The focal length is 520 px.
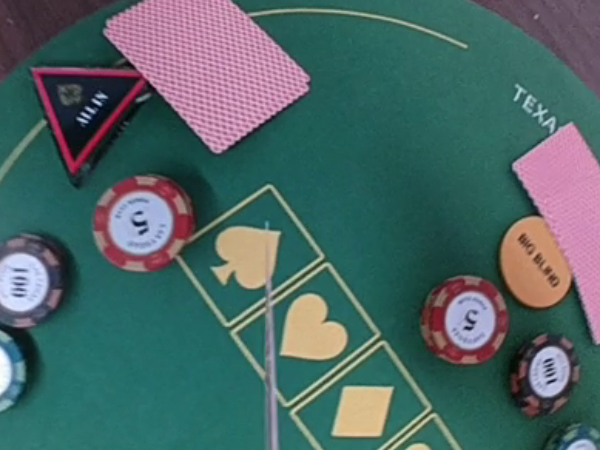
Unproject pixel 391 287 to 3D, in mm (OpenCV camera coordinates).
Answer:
(43, 29, 246)

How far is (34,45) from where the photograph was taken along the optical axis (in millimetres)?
241

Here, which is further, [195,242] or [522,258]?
[522,258]

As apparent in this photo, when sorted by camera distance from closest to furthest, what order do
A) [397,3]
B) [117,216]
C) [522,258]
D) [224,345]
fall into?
1. [117,216]
2. [224,345]
3. [522,258]
4. [397,3]

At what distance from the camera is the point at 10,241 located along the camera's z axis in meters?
0.208

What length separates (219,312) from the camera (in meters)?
0.229

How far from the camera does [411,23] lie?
28.0 cm

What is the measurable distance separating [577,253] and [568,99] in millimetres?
97

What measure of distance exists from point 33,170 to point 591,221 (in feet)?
0.988

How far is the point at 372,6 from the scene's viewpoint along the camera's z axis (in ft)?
0.909

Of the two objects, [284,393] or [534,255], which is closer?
[284,393]

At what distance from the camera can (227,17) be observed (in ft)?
0.843

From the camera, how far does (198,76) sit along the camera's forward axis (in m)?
0.241

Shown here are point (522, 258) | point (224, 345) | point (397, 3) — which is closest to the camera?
point (224, 345)

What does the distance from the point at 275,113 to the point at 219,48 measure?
4.4cm

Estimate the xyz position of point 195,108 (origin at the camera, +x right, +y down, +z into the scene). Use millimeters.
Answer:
(-48, -54, 235)

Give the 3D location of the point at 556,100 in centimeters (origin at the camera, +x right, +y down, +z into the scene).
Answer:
(15.6, -7.7, 28.9)

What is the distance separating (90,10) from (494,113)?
0.747ft

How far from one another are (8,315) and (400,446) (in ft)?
0.627

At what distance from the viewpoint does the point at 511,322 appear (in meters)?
0.255

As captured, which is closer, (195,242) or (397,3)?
(195,242)

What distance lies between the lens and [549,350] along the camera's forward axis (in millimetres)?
245

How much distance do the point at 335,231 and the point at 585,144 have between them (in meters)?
0.172
